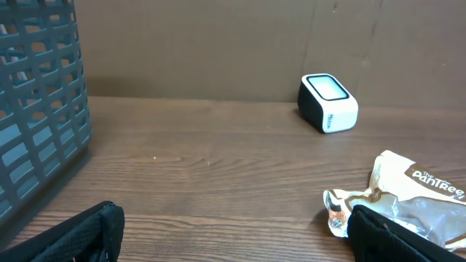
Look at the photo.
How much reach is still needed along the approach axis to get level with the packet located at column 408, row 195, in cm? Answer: 15.4
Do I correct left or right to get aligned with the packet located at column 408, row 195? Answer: right
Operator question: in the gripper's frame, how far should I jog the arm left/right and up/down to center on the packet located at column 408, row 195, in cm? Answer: right: 21.6 / down: 12.5
